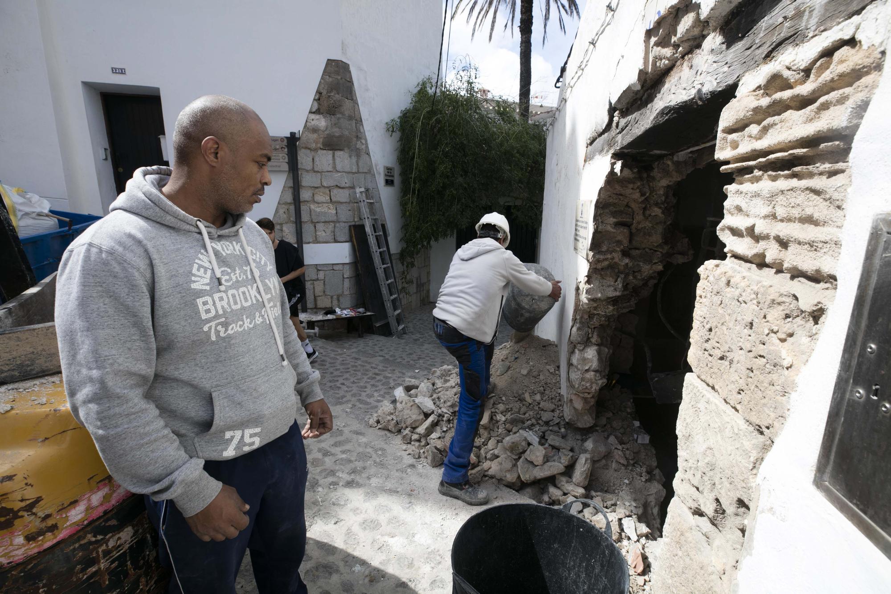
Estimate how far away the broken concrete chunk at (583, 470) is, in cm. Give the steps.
Opposite edges: (586, 453), (577, 486)
Real size ≈ 23.8 cm
Size in the image = √((586 − 577)² + (486 − 453)²) = 34 px
Focal length ≈ 440 px
Depth = focal length × real size / size in the image = 440 × 23.8 / 34 = 308.0 cm
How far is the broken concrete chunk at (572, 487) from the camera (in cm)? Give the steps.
Opposite edges: (555, 475), (584, 497)
Real size ≈ 24.8 cm
Size in the image = √((584 − 555)² + (497 − 475)²) = 36 px
Depth = focal length × real size / size in the image = 440 × 24.8 / 36 = 303.1 cm
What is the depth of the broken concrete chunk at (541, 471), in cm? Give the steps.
Opposite edges: (521, 478), (563, 465)
Real size ≈ 31.4 cm
Size in the image = √((563 − 521)² + (478 − 465)²) = 44 px
Depth = focal length × real size / size in the image = 440 × 31.4 / 44 = 314.0 cm
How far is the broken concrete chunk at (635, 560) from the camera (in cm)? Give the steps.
Opposite edges: (634, 544), (639, 574)
Real size ≈ 17.3 cm
Size in the image = √((639 − 634)² + (574 − 544)²) = 30 px
Depth = focal length × real size / size in the image = 440 × 17.3 / 30 = 253.7 cm
